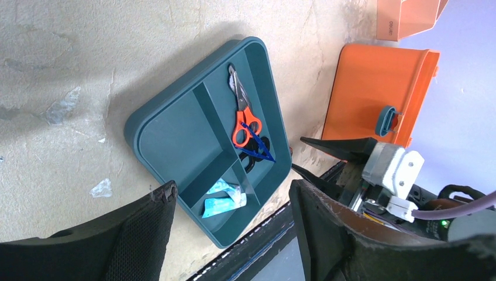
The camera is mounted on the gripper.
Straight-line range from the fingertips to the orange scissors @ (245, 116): 15.0 cm.
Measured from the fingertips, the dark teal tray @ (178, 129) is 11.0 cm away.
